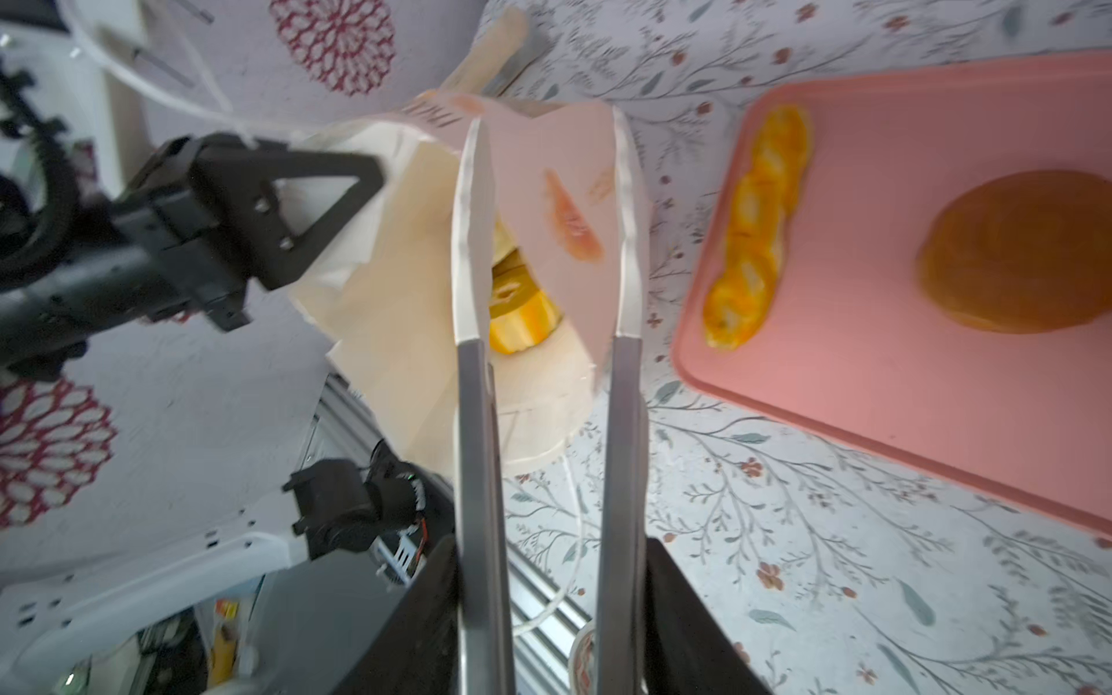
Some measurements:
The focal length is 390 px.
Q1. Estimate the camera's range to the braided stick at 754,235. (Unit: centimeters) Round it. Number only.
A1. 32

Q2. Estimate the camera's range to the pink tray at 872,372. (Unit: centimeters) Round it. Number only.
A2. 28

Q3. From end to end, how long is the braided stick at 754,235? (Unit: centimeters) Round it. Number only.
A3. 20

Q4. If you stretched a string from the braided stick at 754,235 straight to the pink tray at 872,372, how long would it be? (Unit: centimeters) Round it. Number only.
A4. 13

